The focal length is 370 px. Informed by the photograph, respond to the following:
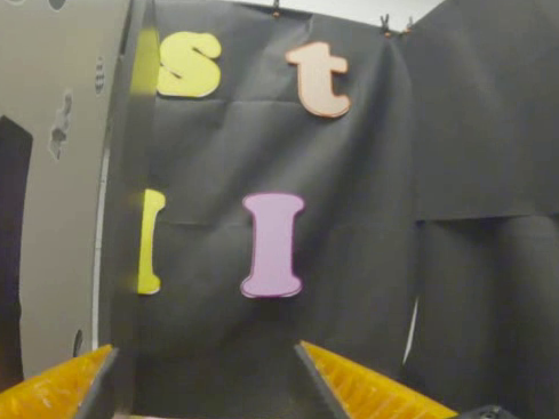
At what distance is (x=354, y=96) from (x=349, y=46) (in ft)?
0.736

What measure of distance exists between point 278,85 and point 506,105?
659mm

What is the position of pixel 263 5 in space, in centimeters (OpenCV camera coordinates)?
(-1.5, -80.6, 111.4)

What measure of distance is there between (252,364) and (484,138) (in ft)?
3.027

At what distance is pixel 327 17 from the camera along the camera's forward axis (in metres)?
1.146

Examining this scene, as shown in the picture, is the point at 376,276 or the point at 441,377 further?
the point at 376,276

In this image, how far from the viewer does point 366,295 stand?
1.025 meters

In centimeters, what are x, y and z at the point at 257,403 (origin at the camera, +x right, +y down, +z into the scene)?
(-3.4, 64.5, 95.5)

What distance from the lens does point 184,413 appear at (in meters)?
0.921

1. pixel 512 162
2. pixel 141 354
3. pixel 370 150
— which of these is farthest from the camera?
pixel 370 150

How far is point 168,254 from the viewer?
0.969 metres

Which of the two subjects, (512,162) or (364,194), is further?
(364,194)

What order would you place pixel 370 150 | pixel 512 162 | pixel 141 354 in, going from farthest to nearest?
1. pixel 370 150
2. pixel 141 354
3. pixel 512 162

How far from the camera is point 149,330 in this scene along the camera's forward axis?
93.5 centimetres

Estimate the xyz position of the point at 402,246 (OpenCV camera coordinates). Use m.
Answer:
(0.366, 0.118, 1.055)

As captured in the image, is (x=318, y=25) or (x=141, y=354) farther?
(x=318, y=25)

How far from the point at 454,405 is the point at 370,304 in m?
0.425

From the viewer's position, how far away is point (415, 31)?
108.4 centimetres

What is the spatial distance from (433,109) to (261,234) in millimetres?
665

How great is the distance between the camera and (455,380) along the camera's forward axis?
79.4 cm

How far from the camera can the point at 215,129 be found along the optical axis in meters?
1.028

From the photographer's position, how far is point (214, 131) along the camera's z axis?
102.7 cm

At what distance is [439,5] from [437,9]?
2.2cm
